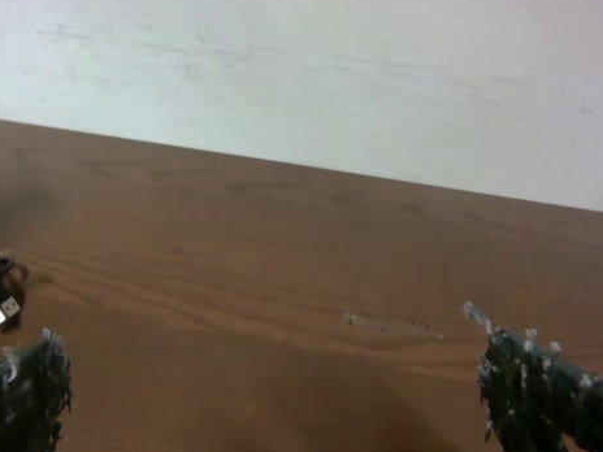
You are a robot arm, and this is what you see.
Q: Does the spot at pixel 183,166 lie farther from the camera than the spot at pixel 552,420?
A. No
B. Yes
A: B. Yes
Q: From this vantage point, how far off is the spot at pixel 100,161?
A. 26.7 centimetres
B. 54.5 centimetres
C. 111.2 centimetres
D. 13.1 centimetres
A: B. 54.5 centimetres
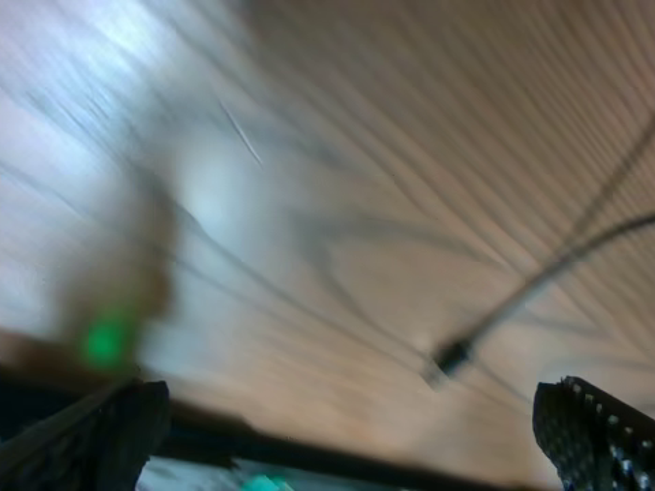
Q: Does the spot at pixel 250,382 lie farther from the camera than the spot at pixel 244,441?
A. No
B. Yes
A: A. No
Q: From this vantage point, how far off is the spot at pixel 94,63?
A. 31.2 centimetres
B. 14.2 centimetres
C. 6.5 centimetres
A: B. 14.2 centimetres
